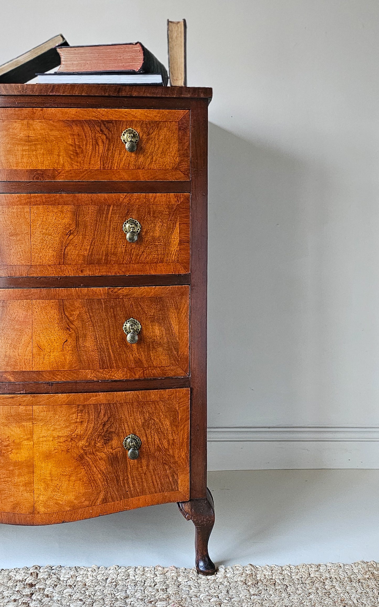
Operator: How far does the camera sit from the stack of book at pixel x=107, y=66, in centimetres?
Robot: 150.1 cm
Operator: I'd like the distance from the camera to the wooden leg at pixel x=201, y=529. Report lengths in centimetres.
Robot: 158.3 cm
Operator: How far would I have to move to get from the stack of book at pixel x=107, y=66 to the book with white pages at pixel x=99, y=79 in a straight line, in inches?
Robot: 1.2 in
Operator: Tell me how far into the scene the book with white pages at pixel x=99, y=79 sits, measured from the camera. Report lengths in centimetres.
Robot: 150.3 cm
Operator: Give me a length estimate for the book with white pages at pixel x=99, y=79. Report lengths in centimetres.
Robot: 24.3 cm
